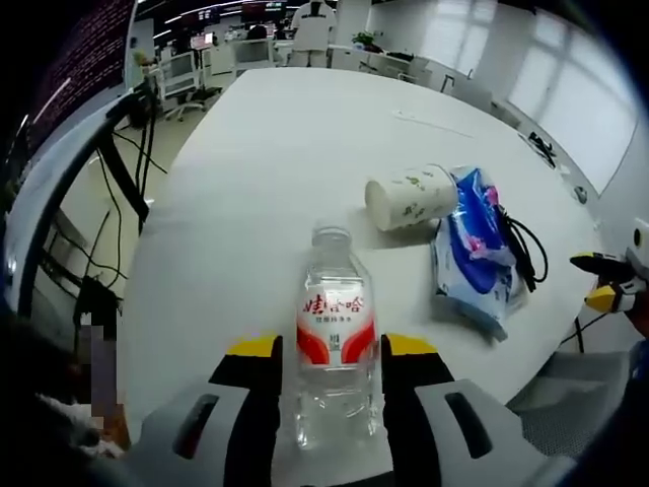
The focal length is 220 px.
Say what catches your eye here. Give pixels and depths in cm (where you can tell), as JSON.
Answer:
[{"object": "red-and-white label", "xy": [333, 323], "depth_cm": 10.9}, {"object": "water bottle", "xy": [336, 350]}]

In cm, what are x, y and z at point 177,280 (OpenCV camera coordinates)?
(-14.9, 3.7, 16.7)

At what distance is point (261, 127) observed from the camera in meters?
0.33

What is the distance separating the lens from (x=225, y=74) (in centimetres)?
300.8

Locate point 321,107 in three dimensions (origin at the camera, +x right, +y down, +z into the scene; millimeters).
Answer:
(-21, -303, 413)

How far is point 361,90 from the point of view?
54.5 centimetres

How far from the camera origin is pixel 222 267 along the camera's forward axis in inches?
7.20

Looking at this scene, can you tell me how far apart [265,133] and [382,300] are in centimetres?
31.8

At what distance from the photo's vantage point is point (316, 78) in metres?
0.58

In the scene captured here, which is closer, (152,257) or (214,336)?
(214,336)

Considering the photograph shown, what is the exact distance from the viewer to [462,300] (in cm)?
15.6

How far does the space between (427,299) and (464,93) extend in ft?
6.29

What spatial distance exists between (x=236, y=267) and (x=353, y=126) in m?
0.33

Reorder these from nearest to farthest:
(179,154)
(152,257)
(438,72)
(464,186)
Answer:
(152,257) < (464,186) < (179,154) < (438,72)

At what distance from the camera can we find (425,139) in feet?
1.28

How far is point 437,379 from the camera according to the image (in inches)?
2.41

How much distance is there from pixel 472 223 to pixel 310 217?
0.20 m

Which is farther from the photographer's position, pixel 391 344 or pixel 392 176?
pixel 392 176
